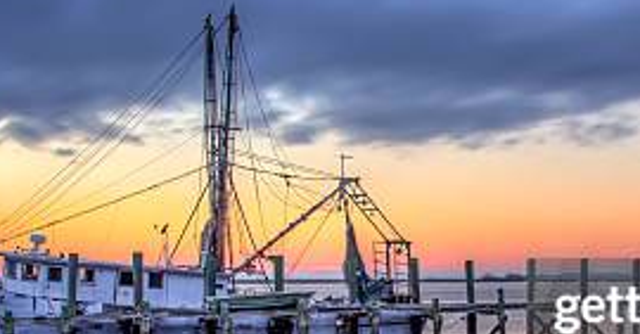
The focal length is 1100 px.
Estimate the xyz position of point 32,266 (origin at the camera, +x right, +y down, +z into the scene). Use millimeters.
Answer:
(-11162, 3892, 43399)

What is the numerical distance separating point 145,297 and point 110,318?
2841mm

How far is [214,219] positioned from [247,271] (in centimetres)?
313

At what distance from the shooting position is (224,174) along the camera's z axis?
48045 millimetres

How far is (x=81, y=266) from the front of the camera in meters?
43.7

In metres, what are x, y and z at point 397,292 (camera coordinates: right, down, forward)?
(3.72, 6.06, 52.57)

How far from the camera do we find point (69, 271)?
42528 millimetres

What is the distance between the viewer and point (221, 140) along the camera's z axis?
4842cm

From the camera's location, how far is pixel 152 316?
42439 millimetres

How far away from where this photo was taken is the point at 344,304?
47926 millimetres

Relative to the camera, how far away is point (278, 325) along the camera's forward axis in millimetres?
45313

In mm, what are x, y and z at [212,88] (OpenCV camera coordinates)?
(-4719, -3432, 48901)

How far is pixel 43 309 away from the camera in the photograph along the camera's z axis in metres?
43.5
